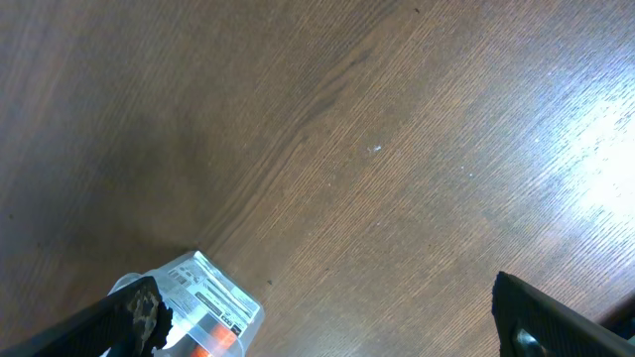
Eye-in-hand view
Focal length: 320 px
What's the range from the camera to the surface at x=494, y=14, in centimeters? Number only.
26.3
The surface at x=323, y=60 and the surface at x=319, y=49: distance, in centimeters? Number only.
1.1
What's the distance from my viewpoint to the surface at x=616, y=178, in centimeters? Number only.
26.3
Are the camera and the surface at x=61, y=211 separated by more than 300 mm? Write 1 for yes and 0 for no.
1
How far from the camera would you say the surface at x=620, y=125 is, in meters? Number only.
0.257
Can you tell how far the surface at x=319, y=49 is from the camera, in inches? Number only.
11.7
